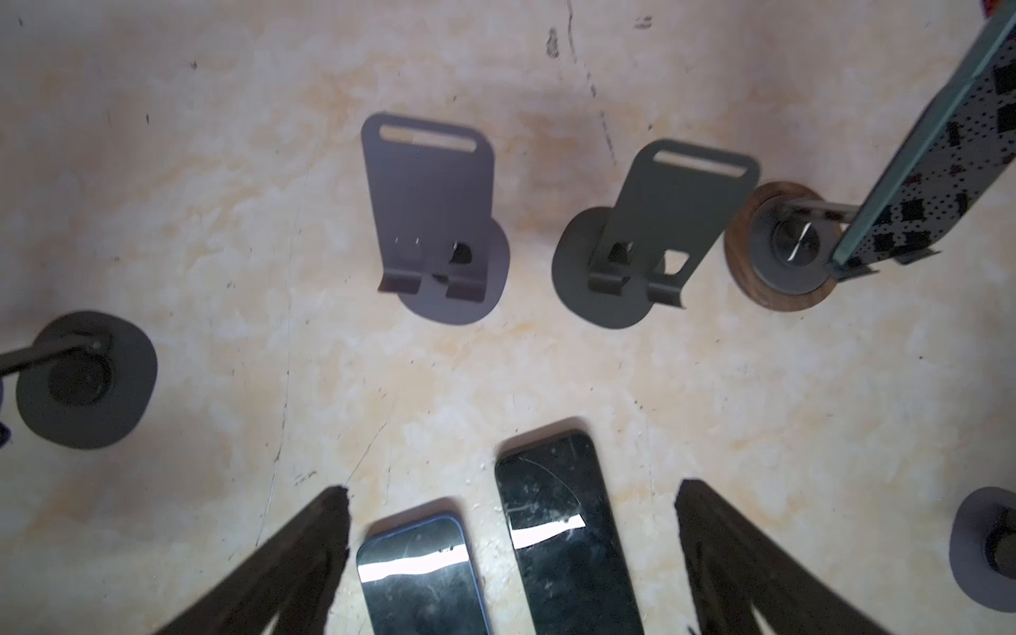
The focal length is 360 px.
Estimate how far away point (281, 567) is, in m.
0.069
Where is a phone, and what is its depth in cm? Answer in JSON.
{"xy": [577, 583], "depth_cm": 24.1}
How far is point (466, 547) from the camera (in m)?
0.239
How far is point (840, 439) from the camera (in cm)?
26.8
